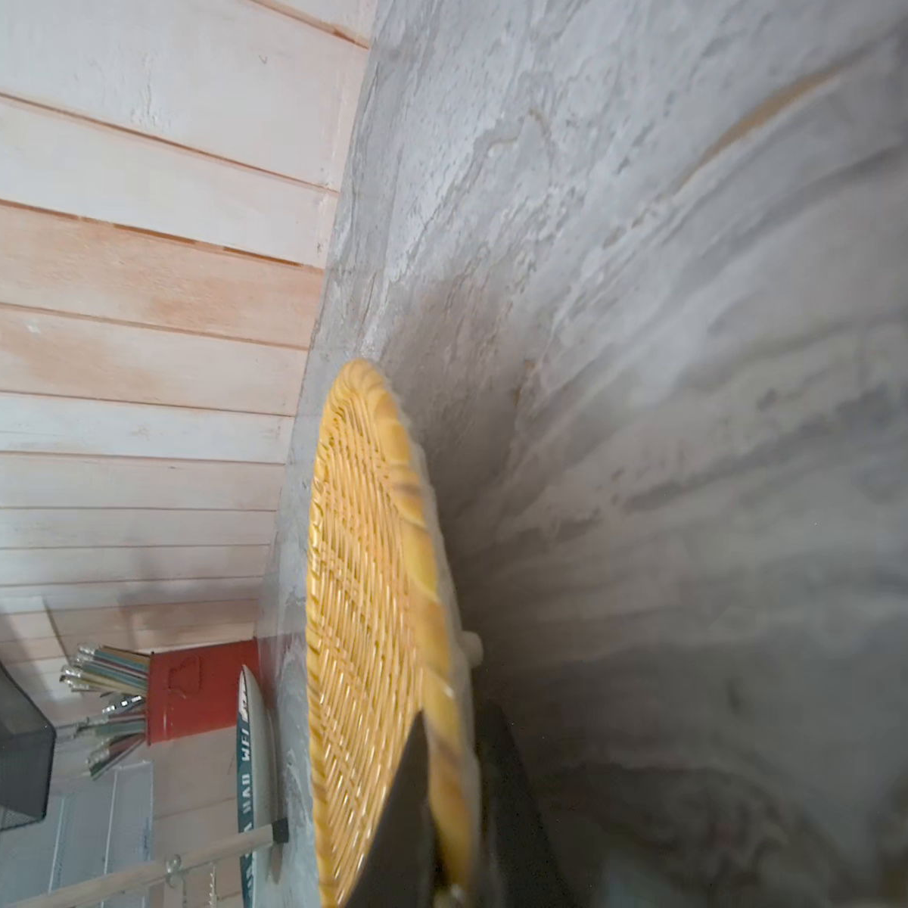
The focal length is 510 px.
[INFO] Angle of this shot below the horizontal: 26°
